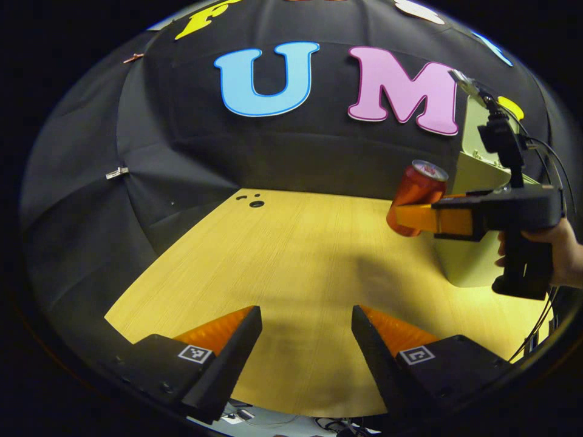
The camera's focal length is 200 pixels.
[request] I'm wondering how far point (355, 104) is from the wooden desktop at pixel (280, 255).
[reply] about 510 mm
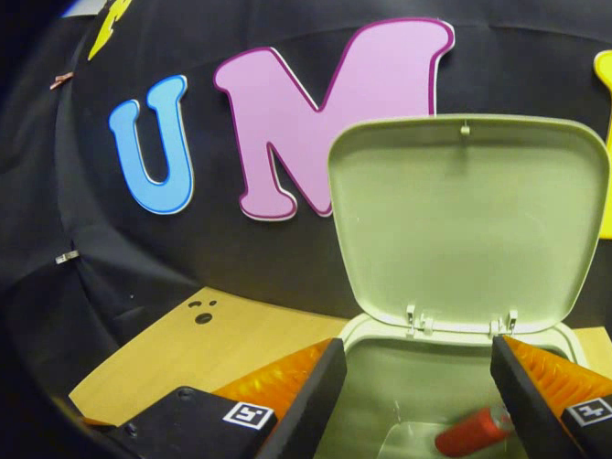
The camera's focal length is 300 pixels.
[request] I'm wondering how far the lid at pixel (467, 219) is from point (600, 311).
[reply] about 453 mm
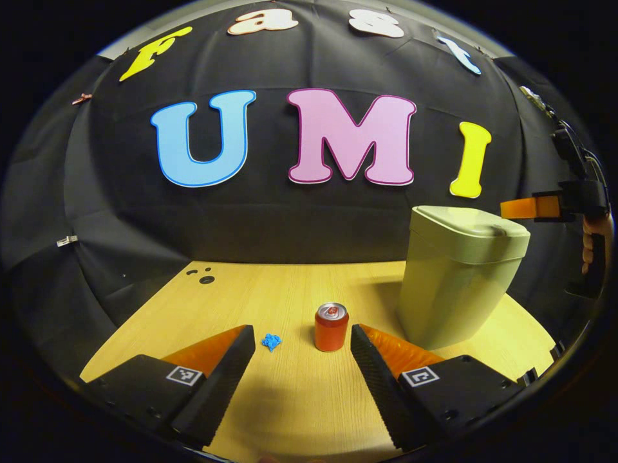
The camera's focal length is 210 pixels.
[request] I'm wondering how far the small red pop can at pixel (331, 326) is from the small blue crumpled paper at pixel (271, 341).
[reply] about 132 mm
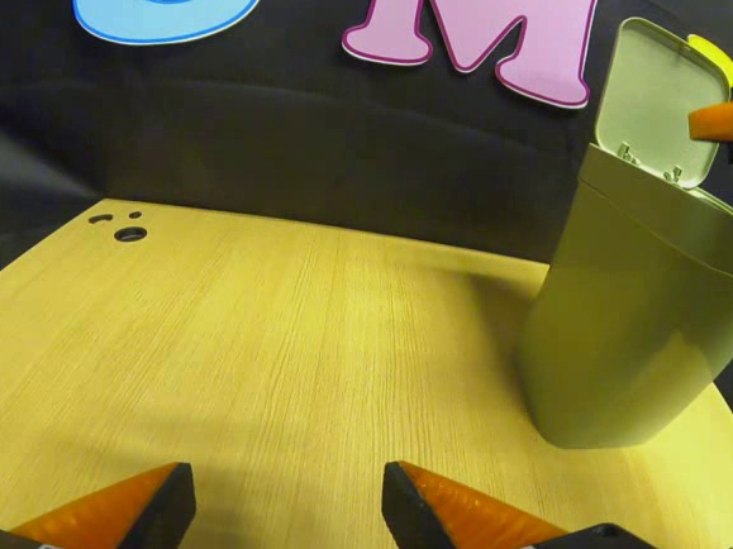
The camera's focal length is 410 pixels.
[request] I'm wondering how far point (350, 275) is from point (458, 247).
[reply] about 223 mm
